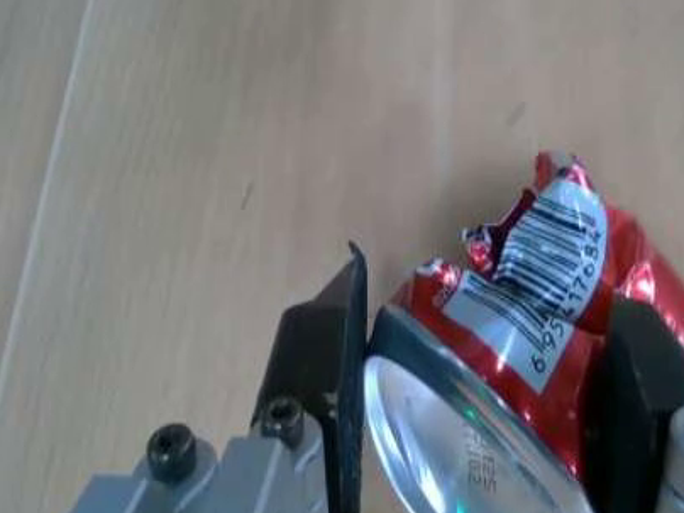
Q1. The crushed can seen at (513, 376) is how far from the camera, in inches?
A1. 4.4 inches

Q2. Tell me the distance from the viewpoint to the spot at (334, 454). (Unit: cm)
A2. 9.7 centimetres

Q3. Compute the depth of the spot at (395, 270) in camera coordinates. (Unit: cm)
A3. 18.6 centimetres

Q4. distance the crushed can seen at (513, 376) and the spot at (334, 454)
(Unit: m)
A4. 0.042 metres

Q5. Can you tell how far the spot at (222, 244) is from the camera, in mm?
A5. 205 millimetres

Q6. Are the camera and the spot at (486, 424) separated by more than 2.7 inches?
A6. Yep

